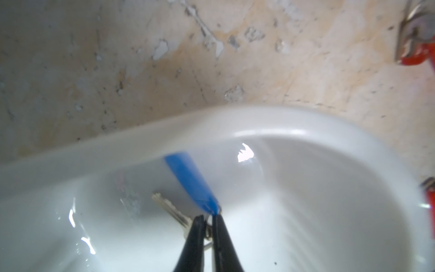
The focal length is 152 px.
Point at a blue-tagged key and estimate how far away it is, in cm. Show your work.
Pixel: (190, 181)
Edges: (185, 189), (203, 177)
Span in pixels = √((203 - 185)² + (189 - 177)²) = 22 px
True span ≈ 1.4 cm
Depth = focal length · true span / span in pixels = 152 · 1.4 / 22 = 9.7 cm
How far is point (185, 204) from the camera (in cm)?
9.9
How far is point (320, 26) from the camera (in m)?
0.080
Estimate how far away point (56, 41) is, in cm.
7.5
